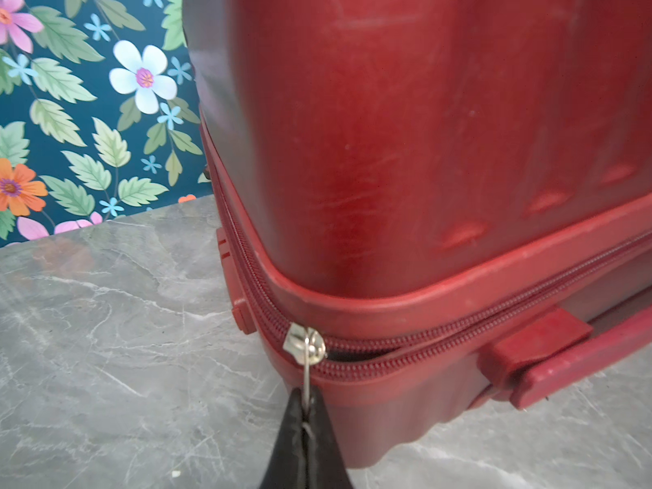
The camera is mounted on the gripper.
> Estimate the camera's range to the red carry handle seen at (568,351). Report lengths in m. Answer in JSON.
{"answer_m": 0.109}
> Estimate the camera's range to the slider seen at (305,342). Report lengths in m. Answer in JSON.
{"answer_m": 0.083}
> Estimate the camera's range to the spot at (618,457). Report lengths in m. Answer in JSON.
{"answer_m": 0.166}
